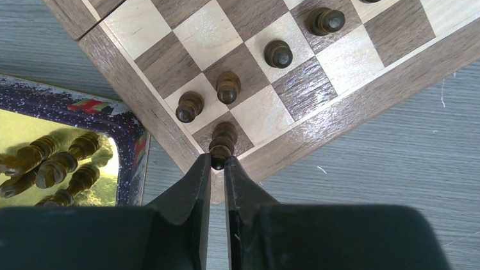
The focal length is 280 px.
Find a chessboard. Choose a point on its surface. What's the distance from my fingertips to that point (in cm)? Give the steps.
Where the fingertips would meet: at (216, 161), depth ≈ 14.9 cm
Chessboard: at (190, 31), depth ≈ 16.2 cm
Forward = object depth - fingertip depth = 16.2 - 14.9 = 1.3 cm
Right of the fingertips ≈ -1.5 cm
Down from the fingertips ≈ -7.5 cm
Distance = √(forward² + right² + down²) = √(1.3² + (-1.5)² + (-7.5)²) = 7.8 cm
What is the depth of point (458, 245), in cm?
23.1
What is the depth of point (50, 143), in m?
0.213
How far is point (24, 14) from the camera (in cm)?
18.9
